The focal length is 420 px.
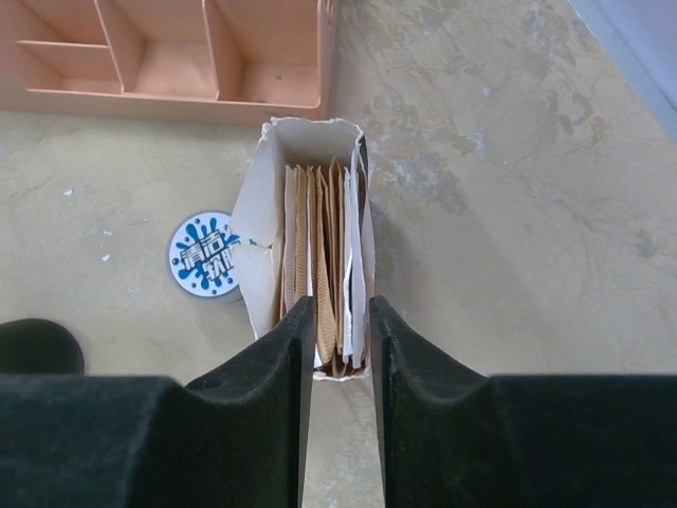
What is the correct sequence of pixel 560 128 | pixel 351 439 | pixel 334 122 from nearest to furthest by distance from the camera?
pixel 334 122 < pixel 351 439 < pixel 560 128

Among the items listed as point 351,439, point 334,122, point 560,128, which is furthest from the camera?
point 560,128

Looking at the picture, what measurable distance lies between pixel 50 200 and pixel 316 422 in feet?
1.011

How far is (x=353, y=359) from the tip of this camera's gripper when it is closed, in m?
0.061

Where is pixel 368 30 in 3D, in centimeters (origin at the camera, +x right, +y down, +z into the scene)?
(2.1, -20.9, 37.5)

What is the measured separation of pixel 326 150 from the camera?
246 millimetres

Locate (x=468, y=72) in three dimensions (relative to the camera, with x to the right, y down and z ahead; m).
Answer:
(0.108, -0.165, 0.365)

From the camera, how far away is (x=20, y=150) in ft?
1.243

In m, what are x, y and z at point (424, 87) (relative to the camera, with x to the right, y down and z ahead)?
(0.070, -0.152, 0.365)

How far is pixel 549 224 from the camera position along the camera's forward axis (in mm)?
344

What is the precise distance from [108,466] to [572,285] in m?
0.368

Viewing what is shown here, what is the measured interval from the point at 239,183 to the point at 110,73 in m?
0.144

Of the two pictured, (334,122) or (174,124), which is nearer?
(334,122)

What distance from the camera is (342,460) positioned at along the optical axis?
329 millimetres

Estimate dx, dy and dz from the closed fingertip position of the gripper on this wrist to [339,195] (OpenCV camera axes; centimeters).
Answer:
(-0.3, -5.3, 9.2)

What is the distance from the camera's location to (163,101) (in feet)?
1.096

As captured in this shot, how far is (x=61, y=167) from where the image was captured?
374mm

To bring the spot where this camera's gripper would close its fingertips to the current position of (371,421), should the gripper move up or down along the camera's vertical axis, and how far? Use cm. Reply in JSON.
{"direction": "down", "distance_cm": 11.4}

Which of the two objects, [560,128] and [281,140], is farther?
[560,128]

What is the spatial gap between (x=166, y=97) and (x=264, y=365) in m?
0.315

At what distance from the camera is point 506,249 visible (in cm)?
34.4

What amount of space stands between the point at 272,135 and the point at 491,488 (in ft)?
0.725

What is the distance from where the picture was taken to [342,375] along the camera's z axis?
0.212 m

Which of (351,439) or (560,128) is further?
(560,128)

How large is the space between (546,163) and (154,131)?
0.346 metres

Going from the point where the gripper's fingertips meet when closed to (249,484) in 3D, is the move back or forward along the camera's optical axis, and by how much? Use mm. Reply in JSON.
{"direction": "back", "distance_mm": 87}

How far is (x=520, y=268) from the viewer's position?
13.42 inches
